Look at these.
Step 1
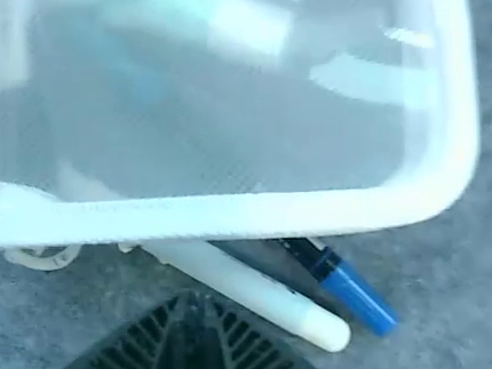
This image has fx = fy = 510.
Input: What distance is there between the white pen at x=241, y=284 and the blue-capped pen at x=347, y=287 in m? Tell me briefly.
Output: Somewhere around 0.032 metres.
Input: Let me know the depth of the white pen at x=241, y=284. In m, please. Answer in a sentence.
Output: It's 0.161 metres away.
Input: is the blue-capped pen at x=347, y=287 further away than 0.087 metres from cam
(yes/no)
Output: Yes.
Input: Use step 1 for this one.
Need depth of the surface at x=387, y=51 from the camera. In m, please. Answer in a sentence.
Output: I'd estimate 0.164 metres.
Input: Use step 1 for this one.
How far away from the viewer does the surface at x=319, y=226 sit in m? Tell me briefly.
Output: Approximately 0.124 metres.
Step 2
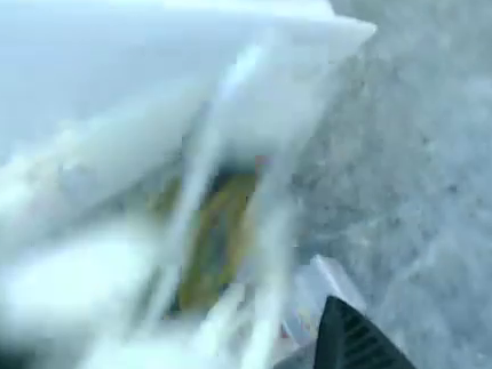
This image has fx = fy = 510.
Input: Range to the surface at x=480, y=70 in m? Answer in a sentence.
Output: Its depth is about 0.132 metres.
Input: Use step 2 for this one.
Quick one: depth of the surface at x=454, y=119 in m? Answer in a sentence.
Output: I'd estimate 0.133 metres.
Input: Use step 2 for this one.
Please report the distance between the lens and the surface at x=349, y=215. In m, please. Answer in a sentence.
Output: The camera is 0.141 metres from the surface at x=349, y=215.
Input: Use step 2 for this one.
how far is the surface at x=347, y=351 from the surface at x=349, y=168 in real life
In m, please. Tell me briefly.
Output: Close to 0.057 metres.
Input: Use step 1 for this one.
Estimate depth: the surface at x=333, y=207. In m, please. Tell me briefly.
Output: Depth: 0.124 metres.
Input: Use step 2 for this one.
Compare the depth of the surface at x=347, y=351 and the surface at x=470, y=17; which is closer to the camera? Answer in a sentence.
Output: Pretty sure it's the surface at x=347, y=351.
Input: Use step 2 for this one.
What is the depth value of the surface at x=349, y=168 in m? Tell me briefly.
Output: Estimated at 0.144 metres.
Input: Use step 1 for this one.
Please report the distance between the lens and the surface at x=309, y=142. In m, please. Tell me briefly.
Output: Somewhere near 0.165 metres.
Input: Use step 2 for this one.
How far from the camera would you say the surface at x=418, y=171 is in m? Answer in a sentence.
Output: I'd say 0.135 metres.
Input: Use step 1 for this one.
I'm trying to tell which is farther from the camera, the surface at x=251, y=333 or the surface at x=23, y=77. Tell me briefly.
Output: The surface at x=23, y=77.
